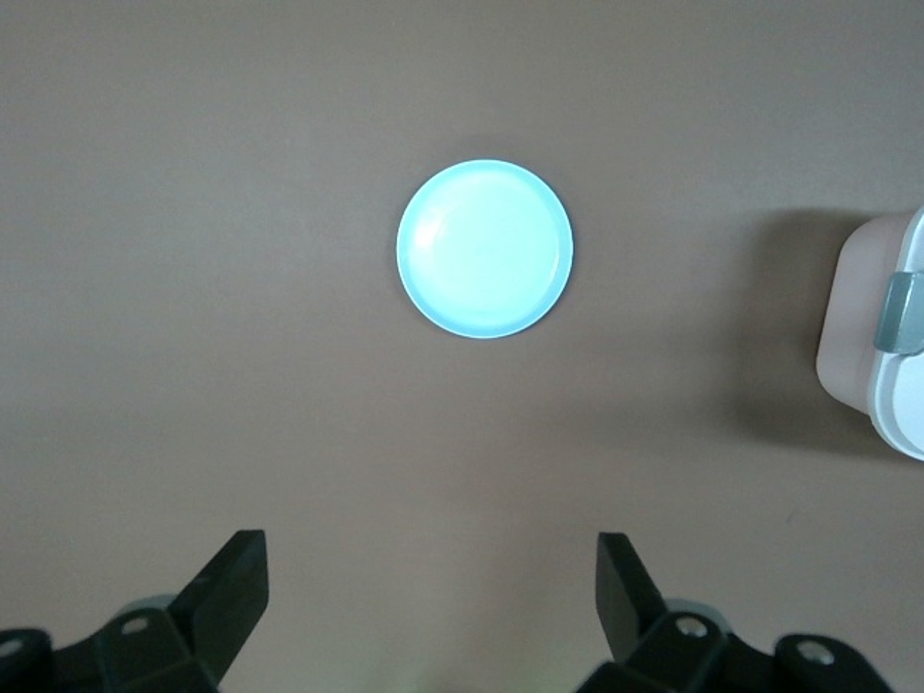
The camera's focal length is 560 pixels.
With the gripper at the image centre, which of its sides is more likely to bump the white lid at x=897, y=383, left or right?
Right
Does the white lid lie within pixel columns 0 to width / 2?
No
